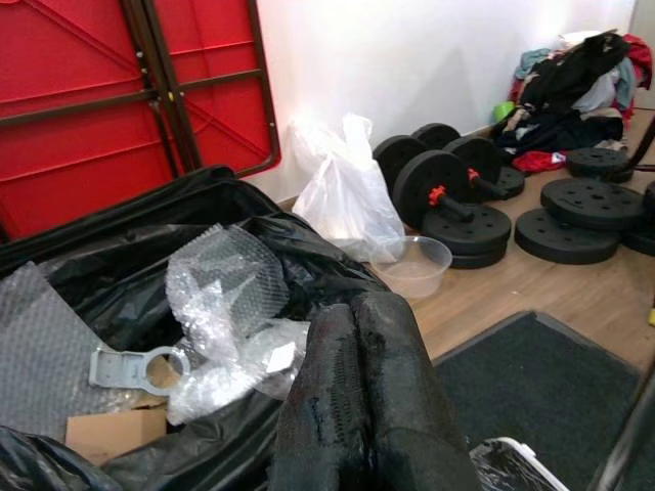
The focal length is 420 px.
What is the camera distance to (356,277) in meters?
0.531

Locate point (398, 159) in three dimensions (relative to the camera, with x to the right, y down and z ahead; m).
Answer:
(0.179, -0.219, 1.106)

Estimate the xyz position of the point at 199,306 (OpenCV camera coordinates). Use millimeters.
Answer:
(-153, 75, 482)

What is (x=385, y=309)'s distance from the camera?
0.083 m

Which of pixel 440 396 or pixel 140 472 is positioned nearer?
pixel 440 396

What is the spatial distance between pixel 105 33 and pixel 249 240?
0.506 meters

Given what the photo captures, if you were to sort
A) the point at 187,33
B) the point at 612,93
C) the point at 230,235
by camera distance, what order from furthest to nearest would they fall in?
the point at 612,93 > the point at 187,33 > the point at 230,235

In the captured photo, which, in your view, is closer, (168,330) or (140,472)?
(140,472)

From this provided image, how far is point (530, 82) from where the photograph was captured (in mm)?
1419

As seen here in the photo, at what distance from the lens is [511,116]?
142.1 cm

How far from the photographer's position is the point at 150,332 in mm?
549

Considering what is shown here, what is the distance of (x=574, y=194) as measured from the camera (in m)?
1.007

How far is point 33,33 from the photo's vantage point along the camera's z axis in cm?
69.2

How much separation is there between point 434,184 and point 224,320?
67.7 cm

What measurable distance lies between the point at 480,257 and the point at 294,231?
1.664 feet

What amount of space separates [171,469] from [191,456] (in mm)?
19

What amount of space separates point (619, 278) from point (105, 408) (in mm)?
963

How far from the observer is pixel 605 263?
0.909 m

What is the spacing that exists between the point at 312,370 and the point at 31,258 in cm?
60.5

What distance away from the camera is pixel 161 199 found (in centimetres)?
63.0

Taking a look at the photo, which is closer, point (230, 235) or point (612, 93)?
point (230, 235)

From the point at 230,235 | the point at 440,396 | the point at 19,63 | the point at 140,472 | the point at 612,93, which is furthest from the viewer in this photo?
the point at 612,93

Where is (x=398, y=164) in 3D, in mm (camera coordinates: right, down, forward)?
(179, -206, 1110)
